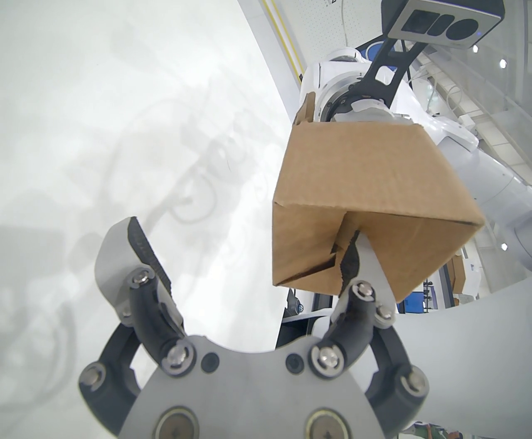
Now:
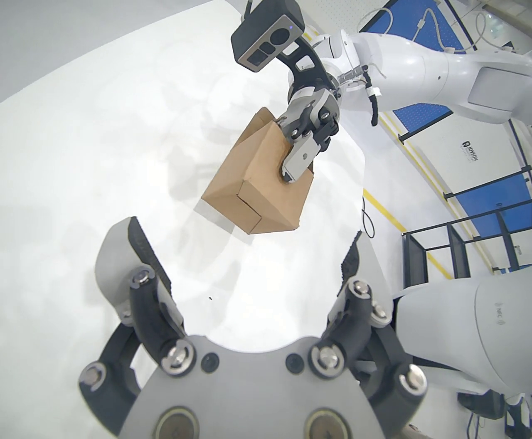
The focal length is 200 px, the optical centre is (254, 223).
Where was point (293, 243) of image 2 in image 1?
[236, 265]
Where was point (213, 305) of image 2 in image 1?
hidden
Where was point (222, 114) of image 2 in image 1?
[186, 98]
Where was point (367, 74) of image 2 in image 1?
moved
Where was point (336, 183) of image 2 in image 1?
hidden
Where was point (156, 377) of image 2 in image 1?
on the gripper
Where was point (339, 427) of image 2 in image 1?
on the gripper
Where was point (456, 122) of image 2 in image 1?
hidden
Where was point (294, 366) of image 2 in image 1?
on the gripper
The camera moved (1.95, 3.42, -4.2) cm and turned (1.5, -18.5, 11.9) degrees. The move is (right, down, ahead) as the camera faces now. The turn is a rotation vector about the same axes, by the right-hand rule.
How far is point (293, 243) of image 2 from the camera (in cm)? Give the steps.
Same point in image 1: (236, 265)
Lens distortion: small
With the camera's turn undone = (236, 265) rotated by (-1.5, 18.5, -11.9) degrees = (311, 268)
Parallax in y = 268 − 243 = 25 px
Pixels from centre = 268 − 223 = 45 px
Depth = (focal length × move down − pixels from centre × move ahead) ÷ parallax = (200 × 3.42 − 45 × (-4.2)) ÷ 25 = (684 − (-189)) ÷ 25 = 873 ÷ 25 = 34.9 cm
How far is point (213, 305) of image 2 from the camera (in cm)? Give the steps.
Same point in image 1: hidden, so can't triangulate
Depth by eye ≈ 24.2 cm
